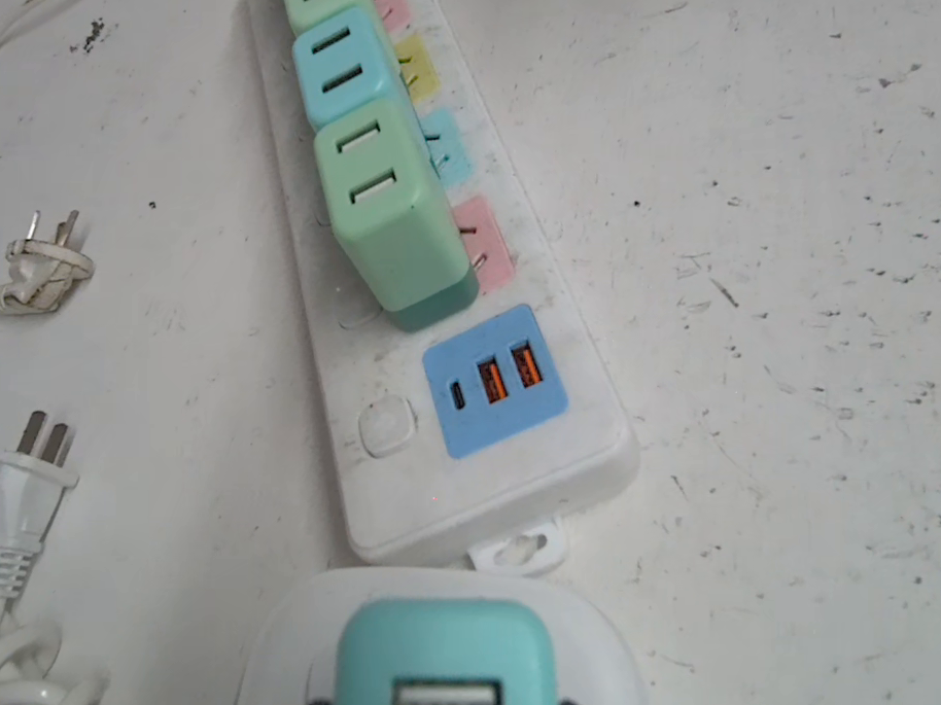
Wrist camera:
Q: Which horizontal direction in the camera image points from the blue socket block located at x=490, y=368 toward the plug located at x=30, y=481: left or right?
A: left
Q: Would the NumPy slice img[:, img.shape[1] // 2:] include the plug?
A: no
